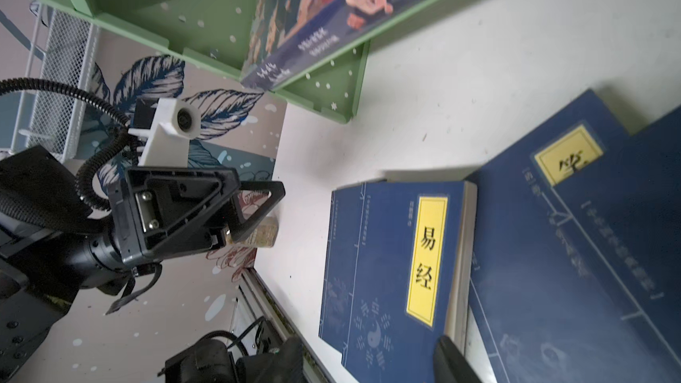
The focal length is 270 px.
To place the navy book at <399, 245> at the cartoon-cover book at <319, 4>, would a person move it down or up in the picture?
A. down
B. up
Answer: B. up
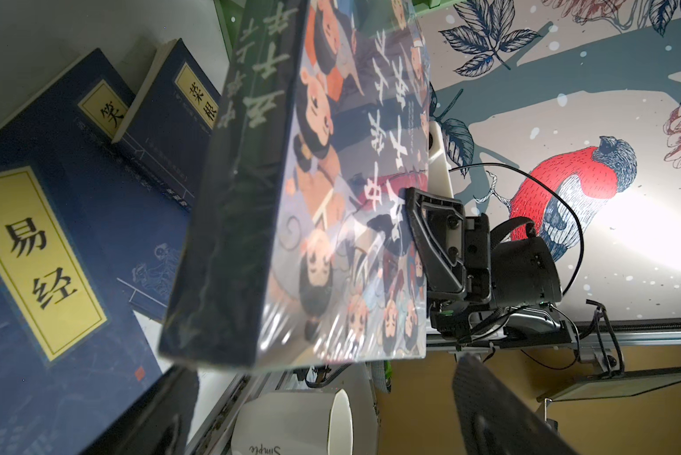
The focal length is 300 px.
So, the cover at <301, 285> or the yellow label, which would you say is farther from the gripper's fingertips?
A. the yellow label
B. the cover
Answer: A. the yellow label
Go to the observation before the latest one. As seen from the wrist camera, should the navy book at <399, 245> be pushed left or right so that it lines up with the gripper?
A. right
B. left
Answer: B. left
